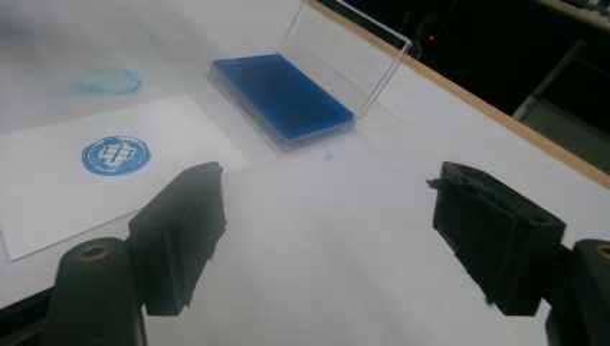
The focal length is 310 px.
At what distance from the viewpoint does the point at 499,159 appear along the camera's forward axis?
345 millimetres

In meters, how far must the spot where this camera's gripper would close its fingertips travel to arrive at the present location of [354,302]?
0.102

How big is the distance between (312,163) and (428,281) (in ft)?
0.408

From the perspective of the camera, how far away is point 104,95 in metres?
0.264

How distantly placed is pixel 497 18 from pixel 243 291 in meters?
1.808

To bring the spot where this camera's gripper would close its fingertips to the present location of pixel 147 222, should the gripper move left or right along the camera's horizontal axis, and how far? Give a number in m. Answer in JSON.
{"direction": "left", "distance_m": 0.041}

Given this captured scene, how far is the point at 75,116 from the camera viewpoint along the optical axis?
0.240m

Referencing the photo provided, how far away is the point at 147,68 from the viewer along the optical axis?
0.309 m

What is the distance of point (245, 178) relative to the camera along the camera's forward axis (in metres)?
0.236

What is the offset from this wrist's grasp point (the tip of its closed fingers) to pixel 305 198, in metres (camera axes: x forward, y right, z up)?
(0.123, -0.008, -0.013)

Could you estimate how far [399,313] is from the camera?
7.31 inches

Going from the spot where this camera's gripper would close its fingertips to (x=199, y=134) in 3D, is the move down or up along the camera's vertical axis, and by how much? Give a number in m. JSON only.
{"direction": "up", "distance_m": 0.038}

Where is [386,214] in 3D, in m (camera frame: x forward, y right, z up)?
(0.243, 0.064, -0.032)

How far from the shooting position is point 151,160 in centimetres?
22.5

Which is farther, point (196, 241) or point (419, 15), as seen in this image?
point (419, 15)

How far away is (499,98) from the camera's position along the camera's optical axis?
5.085ft

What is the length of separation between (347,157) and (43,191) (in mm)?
220

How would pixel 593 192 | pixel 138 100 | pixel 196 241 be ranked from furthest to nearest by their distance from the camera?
pixel 593 192 → pixel 138 100 → pixel 196 241

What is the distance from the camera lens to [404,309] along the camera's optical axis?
0.189 m

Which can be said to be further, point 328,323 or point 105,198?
point 105,198

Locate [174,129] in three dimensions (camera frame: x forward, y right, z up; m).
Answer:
(0.255, -0.106, 0.036)

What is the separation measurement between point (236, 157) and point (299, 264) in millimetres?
101

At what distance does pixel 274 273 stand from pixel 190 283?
4.64 inches

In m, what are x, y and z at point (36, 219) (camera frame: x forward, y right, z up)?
(0.175, -0.151, -0.027)

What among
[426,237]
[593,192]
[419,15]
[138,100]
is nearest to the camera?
[426,237]

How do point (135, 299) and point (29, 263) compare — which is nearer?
point (135, 299)

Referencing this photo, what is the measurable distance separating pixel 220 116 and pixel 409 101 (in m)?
0.238
